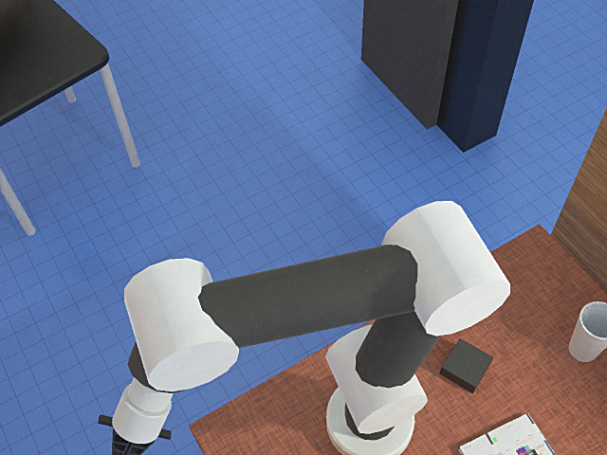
(1) Please compare the box near [466, 365] and the point at [371, 405] and say which is nearer to the camera.
Solution: the point at [371, 405]
(2) Let me check the distance from the cup near [583, 339] to the box near [466, 365]. A rough figure will do. Spell it out.
Solution: nineteen centimetres
(3) The cup near [583, 339] and the point at [73, 366]: which of them is farther from the lens?
Solution: the point at [73, 366]
(4) Looking at this photo, what's the depth of the point at [362, 43]? A rough figure will do. Spell it out.
Solution: two hundred fifty-six centimetres
(5) Length of the straight line joining the point at [73, 366] and the point at [12, 23]? A rough figure will do. Spell it out.
Solution: ninety-six centimetres
(6) Does the gap between the lens and the point at [12, 194] exceed 91 centimetres? Answer yes or no.
Solution: yes
(7) Where along the depth axis is the point at [456, 368], counting from the camera? A rough figure will do. Spell it out.
Solution: one hundred twenty-four centimetres
